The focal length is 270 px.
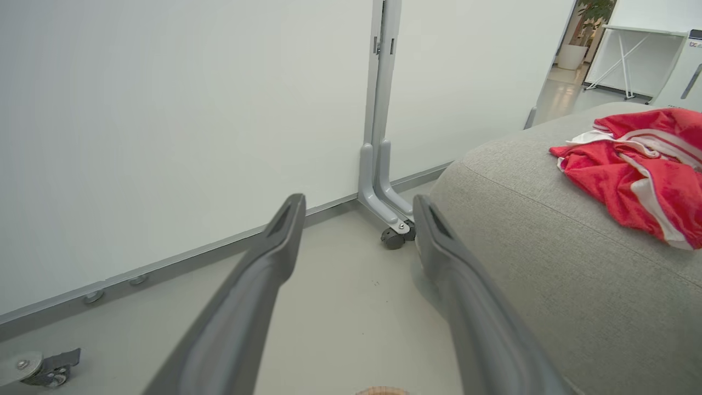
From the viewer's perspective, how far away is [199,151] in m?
0.505

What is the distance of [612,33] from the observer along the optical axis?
9.160ft

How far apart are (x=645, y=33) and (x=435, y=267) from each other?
4238 millimetres

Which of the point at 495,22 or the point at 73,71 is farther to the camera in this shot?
the point at 495,22

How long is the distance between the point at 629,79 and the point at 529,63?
302.4cm

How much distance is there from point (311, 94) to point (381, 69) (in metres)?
0.203

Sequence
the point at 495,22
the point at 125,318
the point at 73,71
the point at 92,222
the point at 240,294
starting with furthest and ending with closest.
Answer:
the point at 495,22 > the point at 125,318 > the point at 92,222 > the point at 73,71 > the point at 240,294

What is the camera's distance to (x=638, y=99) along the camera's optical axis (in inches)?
105.39

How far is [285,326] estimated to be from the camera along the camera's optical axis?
53.4 cm

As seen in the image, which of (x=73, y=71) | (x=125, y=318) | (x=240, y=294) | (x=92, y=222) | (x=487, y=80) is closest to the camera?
(x=240, y=294)

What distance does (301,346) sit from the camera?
0.505 meters

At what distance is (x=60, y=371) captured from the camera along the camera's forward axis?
1.308 ft

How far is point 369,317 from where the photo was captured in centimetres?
56.2

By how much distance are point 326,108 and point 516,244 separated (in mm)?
462

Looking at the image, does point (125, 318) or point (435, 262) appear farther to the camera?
point (125, 318)

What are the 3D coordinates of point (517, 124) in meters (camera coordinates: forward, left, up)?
(1.213, -0.762, 0.299)

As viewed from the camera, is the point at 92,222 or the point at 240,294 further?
the point at 92,222

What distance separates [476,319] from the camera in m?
0.065

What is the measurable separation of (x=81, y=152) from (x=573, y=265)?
72.7cm

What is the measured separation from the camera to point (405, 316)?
0.567 metres

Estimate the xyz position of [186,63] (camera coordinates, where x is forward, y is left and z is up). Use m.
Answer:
(0.430, 0.268, 0.207)

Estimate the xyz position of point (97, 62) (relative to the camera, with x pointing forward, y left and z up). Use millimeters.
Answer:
(365, 363, 184)

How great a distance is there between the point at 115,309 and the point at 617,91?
4.478 metres
